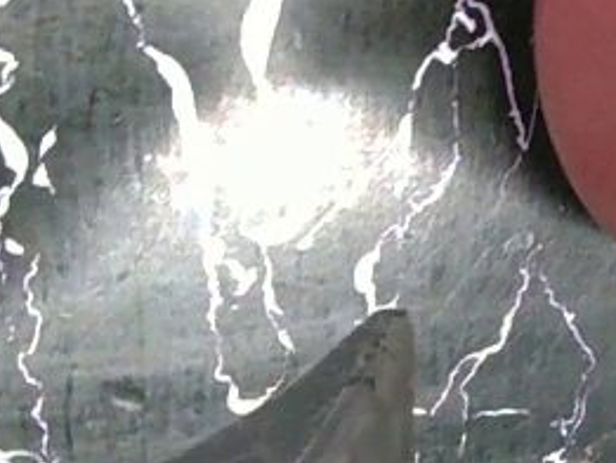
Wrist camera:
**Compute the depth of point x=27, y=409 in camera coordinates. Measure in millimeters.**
212

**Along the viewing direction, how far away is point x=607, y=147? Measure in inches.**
7.6

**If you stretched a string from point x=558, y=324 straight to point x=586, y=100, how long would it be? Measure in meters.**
0.080

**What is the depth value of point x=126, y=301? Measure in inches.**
8.3

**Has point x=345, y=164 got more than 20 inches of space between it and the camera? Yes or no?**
No.

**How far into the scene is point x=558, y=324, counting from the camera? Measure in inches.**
10.2

